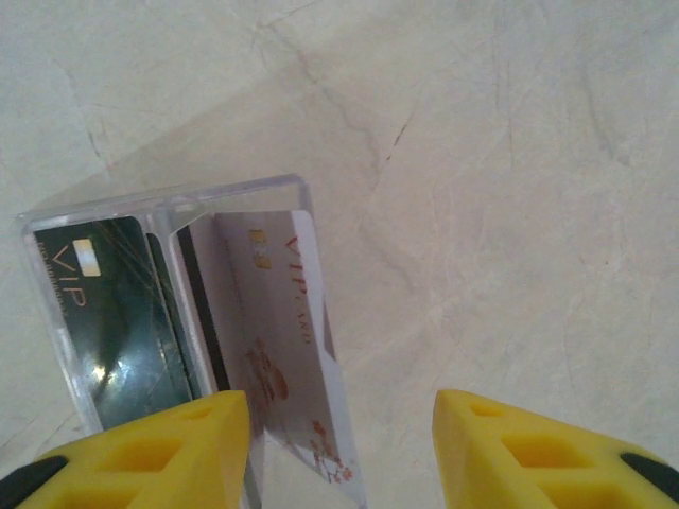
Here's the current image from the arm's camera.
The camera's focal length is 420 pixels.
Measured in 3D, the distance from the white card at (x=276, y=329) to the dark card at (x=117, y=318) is 44 mm.
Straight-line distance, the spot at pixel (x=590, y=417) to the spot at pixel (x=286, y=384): 212 mm.
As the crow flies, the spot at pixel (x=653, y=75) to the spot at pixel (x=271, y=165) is 209 mm.
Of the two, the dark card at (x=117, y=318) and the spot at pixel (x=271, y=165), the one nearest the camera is the dark card at (x=117, y=318).
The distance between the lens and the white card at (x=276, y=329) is 125 mm.
